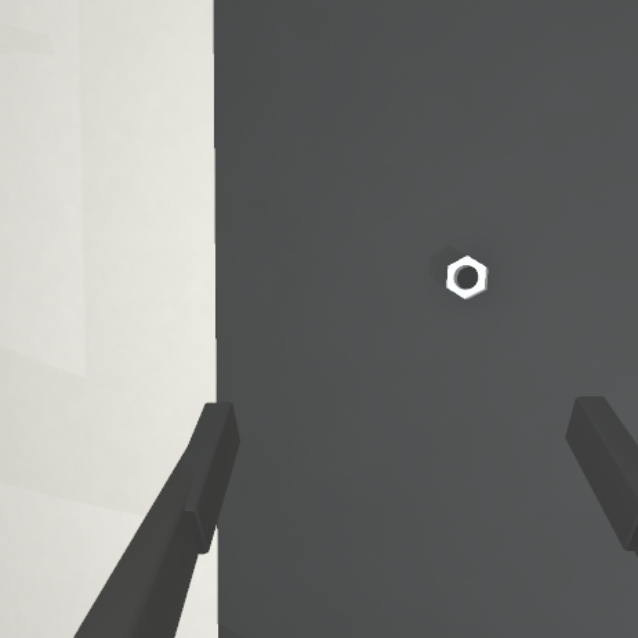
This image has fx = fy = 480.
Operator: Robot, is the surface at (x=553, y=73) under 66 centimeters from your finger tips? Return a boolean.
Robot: true
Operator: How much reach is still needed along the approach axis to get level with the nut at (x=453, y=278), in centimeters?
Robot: The axial distance from the jaws to the nut at (x=453, y=278) is 21.2 centimeters.
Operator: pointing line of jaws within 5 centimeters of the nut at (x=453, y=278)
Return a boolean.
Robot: false
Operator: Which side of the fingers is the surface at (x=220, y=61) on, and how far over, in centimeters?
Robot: Compared with the fingertips, the surface at (x=220, y=61) sits off to the side by 13.0 centimeters left.
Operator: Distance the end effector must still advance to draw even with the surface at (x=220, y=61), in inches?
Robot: The gripper's remaining advance to be level with the surface at (x=220, y=61) is 15.0 inches.
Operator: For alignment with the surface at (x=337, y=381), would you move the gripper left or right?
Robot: To center on the surface at (x=337, y=381), the arm must translate left.
